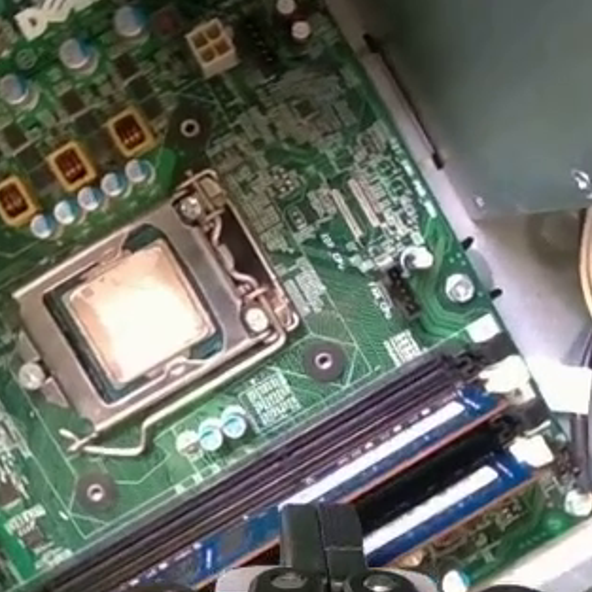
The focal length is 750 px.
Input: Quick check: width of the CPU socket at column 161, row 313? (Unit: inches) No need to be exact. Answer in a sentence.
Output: The CPU socket at column 161, row 313 has a width of 3 in.
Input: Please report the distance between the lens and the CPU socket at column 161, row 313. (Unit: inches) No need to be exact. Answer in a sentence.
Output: The CPU socket at column 161, row 313 is at a depth of 8 in.
